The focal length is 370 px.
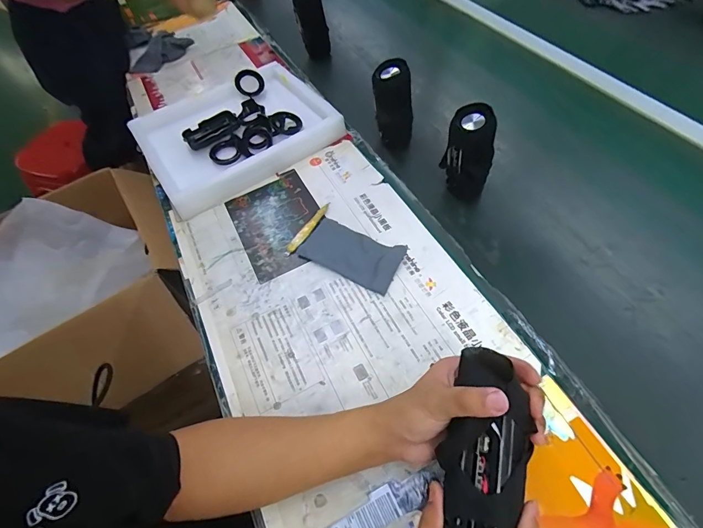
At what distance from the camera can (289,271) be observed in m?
0.58

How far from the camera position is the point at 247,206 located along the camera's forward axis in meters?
0.66

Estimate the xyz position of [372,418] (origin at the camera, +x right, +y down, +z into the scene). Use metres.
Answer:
(0.021, 0.157, 0.374)

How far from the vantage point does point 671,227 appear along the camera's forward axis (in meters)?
0.58

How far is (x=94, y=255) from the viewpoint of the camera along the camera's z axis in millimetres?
901

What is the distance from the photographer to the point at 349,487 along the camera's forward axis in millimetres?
405

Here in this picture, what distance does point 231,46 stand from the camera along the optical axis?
100.9 centimetres

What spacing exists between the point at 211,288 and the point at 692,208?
2.533 ft

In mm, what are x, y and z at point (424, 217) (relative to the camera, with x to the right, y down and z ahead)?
(119, -76, 600)

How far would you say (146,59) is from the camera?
105.5 centimetres

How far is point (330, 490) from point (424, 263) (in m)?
0.32

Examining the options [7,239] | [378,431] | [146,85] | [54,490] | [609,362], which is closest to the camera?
[54,490]

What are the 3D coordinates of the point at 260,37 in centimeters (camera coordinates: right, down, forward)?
(-25.3, -62.8, 102.4)

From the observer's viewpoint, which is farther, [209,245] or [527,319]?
[209,245]

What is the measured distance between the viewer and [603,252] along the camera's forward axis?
1.860 ft

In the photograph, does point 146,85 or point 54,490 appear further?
point 146,85

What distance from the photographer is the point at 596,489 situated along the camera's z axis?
382mm

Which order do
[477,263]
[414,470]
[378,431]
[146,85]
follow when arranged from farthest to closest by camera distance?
[146,85] → [477,263] → [414,470] → [378,431]

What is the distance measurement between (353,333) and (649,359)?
0.37 meters

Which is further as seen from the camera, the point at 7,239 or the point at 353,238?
the point at 7,239

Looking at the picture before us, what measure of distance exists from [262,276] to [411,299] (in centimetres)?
23.2

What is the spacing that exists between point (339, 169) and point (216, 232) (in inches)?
9.84
